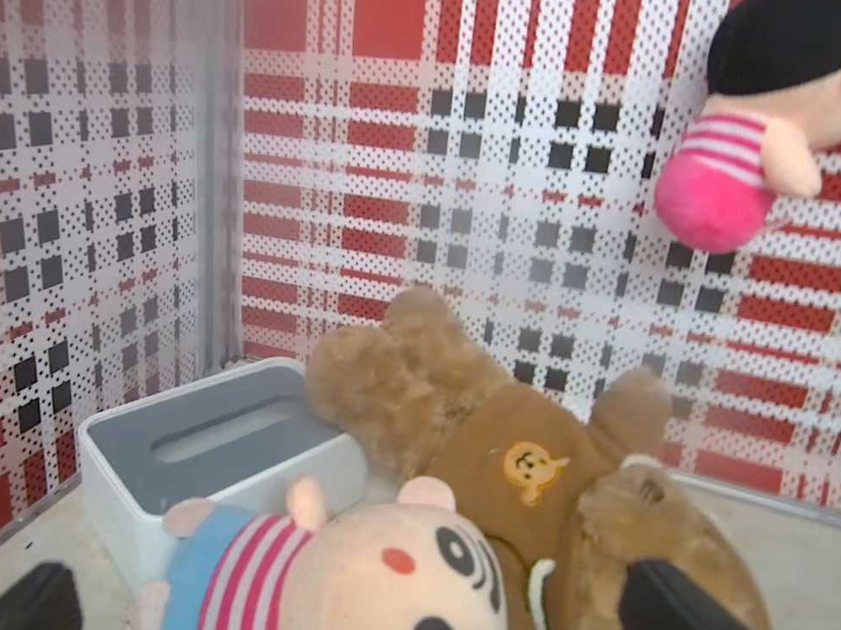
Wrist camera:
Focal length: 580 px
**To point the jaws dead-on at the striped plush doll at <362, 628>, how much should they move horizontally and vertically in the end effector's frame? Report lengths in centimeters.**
It needs 0.6 cm to the right and 13.9 cm down.

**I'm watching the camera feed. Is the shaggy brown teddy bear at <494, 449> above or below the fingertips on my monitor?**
In the image, the shaggy brown teddy bear at <494, 449> is above the fingertips.

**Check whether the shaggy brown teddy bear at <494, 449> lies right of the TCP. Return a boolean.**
True

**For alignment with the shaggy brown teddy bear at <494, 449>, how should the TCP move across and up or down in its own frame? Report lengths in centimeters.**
Aligning the claw with the shaggy brown teddy bear at <494, 449> in gripper coordinates takes 9.3 cm to the right and 17.3 cm down.

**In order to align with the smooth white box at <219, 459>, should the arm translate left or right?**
It's left for the smooth white box at <219, 459>.

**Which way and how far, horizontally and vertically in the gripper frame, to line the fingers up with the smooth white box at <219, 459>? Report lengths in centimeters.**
In gripper coordinates, pointing the fingers straight at the smooth white box at <219, 459> calls for a shift of 8.3 cm to the left and 18.8 cm down.

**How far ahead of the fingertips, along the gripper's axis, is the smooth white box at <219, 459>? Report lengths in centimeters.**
Estimated 22.0 cm.

